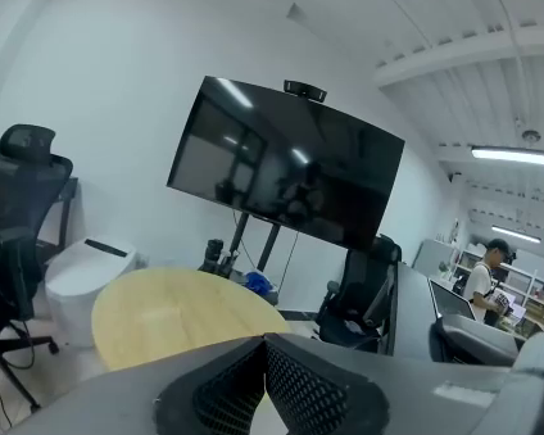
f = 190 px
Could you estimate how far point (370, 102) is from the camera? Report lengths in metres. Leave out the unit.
1.689
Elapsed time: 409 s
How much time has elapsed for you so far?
409 s
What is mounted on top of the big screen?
A small black device, like a camera bar
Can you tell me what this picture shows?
It shows an office-like room with a large dark screen on a stand, a round light-wood table, black chairs and a person off to the right, with black gripper fingers at the bottom.
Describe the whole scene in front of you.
You are looking at a tilted, wide-angle view of a bright room with white walls, where a large switched-off screen stands behind a round pale wooden tabletop. Black mesh office chairs are on either side, and a smooth white fixture resembling a toilet sits at the left. On the right, a person in a cap and light shirt stands near shelves under ceiling lights, while your black gripper fingers fill the bottom of the view.
